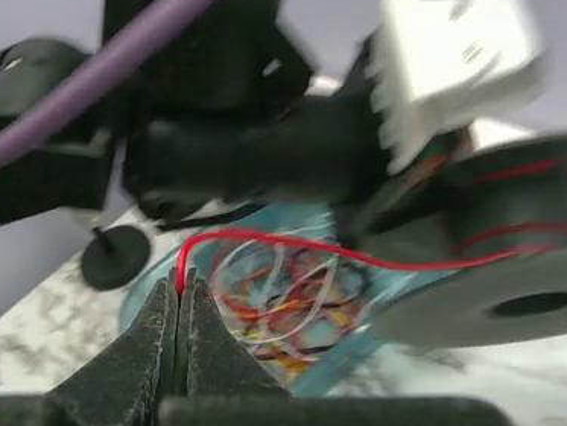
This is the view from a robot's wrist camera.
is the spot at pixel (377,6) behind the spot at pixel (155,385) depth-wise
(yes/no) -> yes
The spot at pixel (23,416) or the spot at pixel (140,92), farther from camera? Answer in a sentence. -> The spot at pixel (140,92) sits farther back.
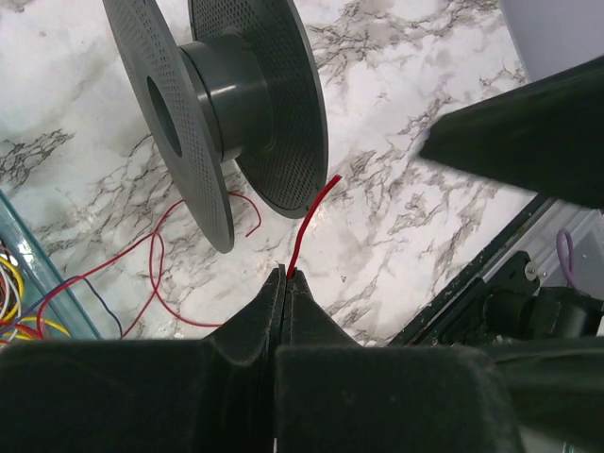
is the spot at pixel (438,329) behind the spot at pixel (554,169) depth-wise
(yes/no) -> yes
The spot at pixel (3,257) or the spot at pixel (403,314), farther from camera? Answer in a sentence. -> The spot at pixel (403,314) sits farther back.
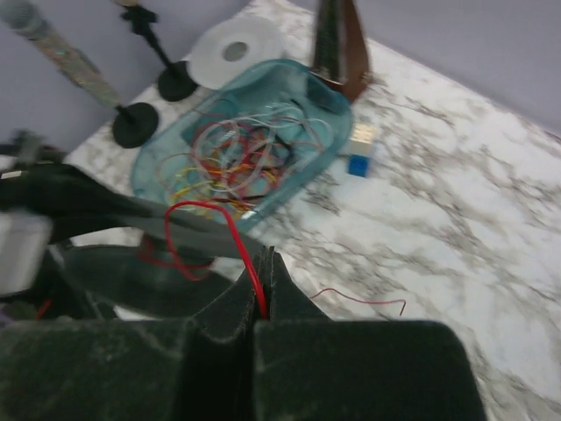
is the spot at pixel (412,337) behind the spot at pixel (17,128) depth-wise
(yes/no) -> no
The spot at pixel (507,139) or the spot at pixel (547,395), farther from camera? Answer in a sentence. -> The spot at pixel (507,139) sits farther back.
